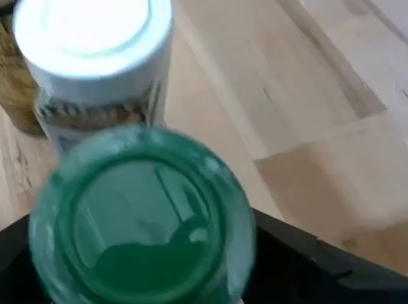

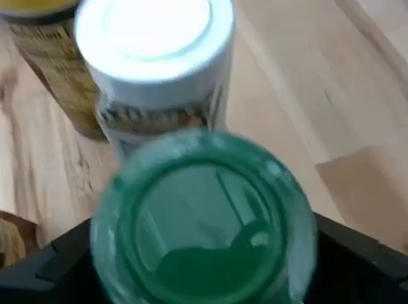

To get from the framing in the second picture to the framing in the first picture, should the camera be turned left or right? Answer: right
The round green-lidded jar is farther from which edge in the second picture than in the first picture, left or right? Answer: left
